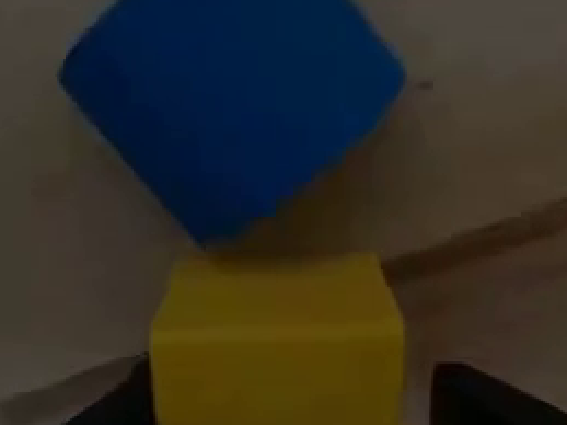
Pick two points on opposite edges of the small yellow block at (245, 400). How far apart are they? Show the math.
Real size ≈ 2.8 cm
Endpoints: (155, 403), (404, 396)
Size in pixels = √((404 − 155)² + (403 − 396)²) = 249 px
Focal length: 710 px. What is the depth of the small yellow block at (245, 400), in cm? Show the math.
Depth = focal length × real size ÷ size in pixels = 710 × 2.8 ÷ 249 = 8.0 cm
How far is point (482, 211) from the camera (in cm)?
10.4
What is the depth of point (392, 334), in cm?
7.6
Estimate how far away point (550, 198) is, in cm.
10.3
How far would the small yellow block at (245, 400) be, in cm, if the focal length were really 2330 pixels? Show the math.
Depth = focal length × real size ÷ size in pixels = 2330 × 2.8 ÷ 249 = 26.2 cm
